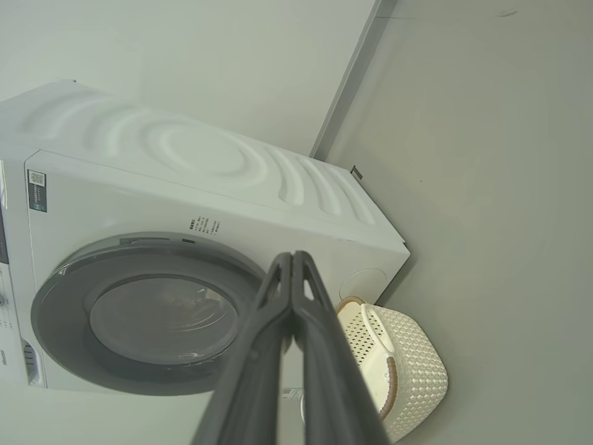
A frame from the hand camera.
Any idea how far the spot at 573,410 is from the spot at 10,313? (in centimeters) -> The distance of the spot at 573,410 from the spot at 10,313 is about 73.8 centimeters.
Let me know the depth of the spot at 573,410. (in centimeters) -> The depth of the spot at 573,410 is 32.8 centimeters.
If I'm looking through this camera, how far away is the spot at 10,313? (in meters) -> In camera coordinates, the spot at 10,313 has a depth of 0.430 meters.
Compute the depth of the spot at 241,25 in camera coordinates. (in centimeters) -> The spot at 241,25 is at a depth of 83.6 centimeters.
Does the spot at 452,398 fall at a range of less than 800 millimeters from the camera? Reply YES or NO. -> YES
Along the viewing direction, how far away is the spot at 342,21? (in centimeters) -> The camera is separated from the spot at 342,21 by 88.2 centimeters.
